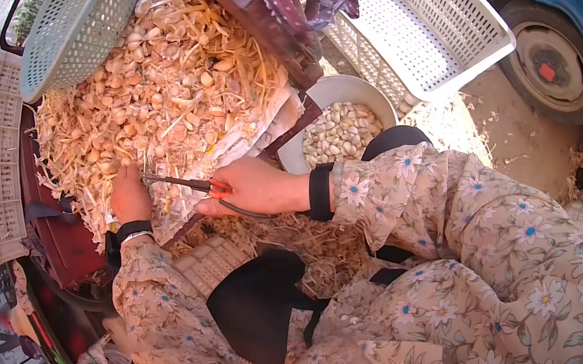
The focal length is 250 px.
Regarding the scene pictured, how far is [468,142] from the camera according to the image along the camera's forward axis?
646 mm

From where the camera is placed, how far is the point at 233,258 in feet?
2.370

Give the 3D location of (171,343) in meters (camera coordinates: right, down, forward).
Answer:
(-0.148, 0.194, 0.222)

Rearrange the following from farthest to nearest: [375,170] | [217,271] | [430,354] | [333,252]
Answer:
[333,252] → [217,271] → [375,170] → [430,354]

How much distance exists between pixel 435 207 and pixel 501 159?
0.727m

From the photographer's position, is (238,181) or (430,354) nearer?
(430,354)

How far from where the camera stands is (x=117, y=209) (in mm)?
335

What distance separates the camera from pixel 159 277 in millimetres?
267

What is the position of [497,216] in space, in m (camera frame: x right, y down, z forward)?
(0.161, 0.028, 0.140)

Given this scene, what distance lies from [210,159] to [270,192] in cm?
15.4

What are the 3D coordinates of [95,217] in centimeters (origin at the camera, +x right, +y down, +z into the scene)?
(-40.6, 7.3, 38.2)

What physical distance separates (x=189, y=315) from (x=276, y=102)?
0.995 ft

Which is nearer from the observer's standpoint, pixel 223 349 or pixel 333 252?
pixel 223 349

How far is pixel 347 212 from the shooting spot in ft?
0.833

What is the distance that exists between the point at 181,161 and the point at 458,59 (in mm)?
890

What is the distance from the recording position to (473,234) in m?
0.158

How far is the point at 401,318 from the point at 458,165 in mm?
165

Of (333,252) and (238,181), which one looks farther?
(333,252)

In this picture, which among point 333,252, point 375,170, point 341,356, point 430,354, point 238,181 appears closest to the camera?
point 430,354

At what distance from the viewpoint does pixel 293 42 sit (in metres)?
0.203

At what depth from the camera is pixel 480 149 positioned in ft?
2.100

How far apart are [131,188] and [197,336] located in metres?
0.257

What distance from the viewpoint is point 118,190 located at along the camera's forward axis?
1.127 feet
